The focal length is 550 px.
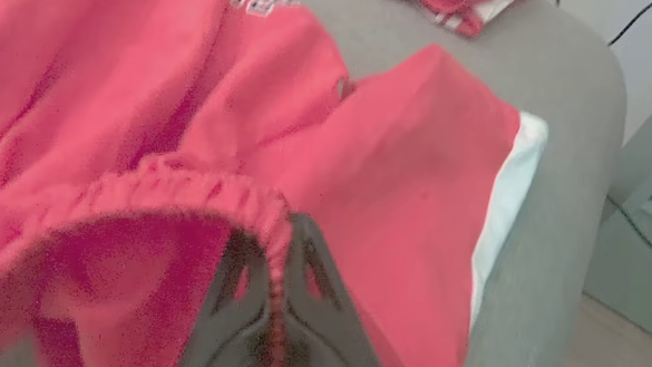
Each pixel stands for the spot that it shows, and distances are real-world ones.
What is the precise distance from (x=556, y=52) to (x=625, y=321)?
579 mm

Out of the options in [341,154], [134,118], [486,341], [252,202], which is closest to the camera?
[252,202]

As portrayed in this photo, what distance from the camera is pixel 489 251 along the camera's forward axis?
240 millimetres

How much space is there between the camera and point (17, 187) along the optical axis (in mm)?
123

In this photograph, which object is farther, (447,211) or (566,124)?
(566,124)

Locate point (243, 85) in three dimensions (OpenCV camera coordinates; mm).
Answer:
(-28, -33, 180)

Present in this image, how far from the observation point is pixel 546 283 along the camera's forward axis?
0.270 m

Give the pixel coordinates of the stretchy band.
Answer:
(161, 189)

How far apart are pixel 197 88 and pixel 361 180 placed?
64 millimetres

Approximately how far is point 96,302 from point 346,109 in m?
0.117

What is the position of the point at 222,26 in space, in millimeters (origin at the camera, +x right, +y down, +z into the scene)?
(-41, -61, 207)

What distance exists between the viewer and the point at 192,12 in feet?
0.645

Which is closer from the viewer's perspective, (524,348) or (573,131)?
(524,348)

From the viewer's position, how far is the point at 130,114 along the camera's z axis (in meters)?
0.151

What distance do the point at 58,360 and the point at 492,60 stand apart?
1.112 feet

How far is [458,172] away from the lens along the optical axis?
24.8 cm

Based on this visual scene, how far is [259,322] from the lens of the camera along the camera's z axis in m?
0.078

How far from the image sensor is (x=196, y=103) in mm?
176
